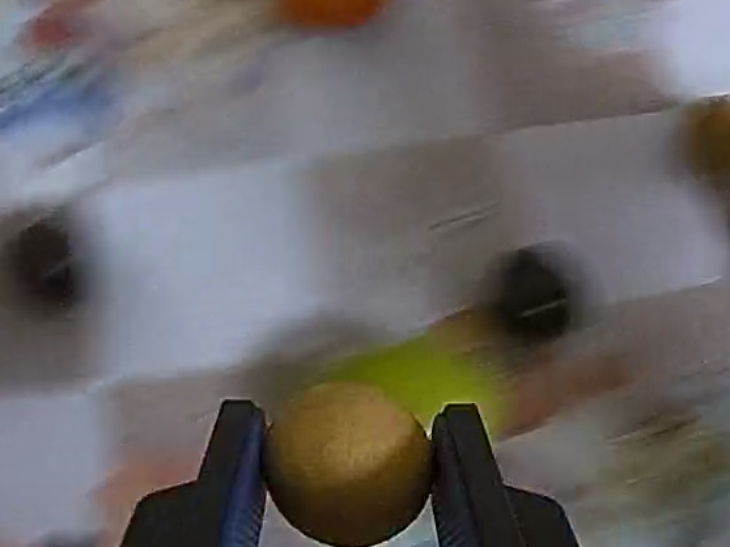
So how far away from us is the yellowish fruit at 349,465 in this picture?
10.6 centimetres.
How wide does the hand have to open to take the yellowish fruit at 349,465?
2.4 centimetres.
